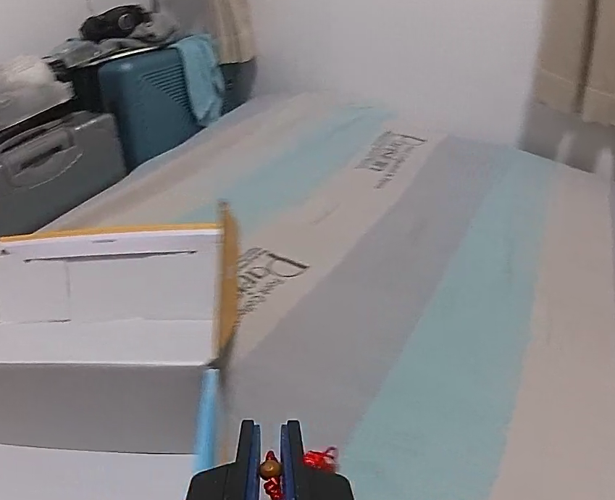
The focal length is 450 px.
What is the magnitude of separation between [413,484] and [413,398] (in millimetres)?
105

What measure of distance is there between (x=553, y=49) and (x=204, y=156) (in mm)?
835

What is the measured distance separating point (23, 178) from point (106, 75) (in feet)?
1.128

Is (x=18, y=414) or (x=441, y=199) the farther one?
(x=441, y=199)

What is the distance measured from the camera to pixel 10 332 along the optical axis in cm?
47.0

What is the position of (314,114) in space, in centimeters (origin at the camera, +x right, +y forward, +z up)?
(2.1, 115.9, 36.3)

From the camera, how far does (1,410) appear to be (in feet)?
1.065

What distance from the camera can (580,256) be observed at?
2.302 feet

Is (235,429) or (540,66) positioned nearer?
(235,429)

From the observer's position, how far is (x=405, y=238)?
72.8cm

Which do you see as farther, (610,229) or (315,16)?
(315,16)

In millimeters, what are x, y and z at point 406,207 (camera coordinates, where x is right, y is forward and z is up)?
(184, 822, 82)

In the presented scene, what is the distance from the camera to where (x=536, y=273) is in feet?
2.157

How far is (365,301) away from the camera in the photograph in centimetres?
58.2

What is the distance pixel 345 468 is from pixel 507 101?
1.031 meters

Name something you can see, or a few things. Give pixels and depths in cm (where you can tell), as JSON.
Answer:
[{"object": "red cord bracelet", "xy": [272, 493]}, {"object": "striped mattress", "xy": [551, 399], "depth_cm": 43.9}, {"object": "box", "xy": [59, 375], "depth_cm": 30.8}]

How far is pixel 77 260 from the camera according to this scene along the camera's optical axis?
0.522 m

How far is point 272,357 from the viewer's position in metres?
0.486
